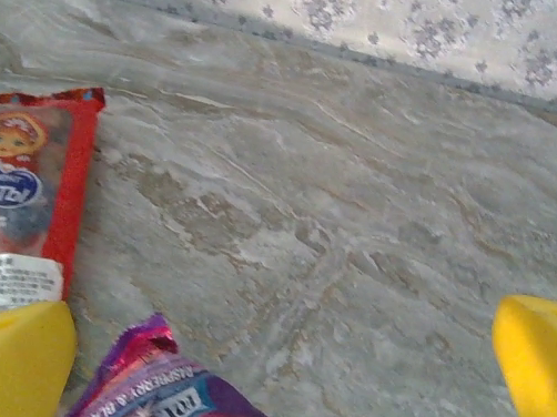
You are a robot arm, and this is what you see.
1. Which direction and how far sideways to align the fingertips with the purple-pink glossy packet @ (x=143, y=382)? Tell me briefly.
Should be 0.064 meters to the left.
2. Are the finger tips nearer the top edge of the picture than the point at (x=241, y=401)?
Yes.
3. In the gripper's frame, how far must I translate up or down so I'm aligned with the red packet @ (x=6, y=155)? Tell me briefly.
You'd move 0.041 meters down.
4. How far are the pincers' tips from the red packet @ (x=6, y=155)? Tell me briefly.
Around 0.243 meters to the red packet @ (x=6, y=155).
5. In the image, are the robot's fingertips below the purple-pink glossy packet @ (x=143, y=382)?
No.
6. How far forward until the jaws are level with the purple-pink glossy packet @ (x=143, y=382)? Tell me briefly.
Approximately 0.067 meters.
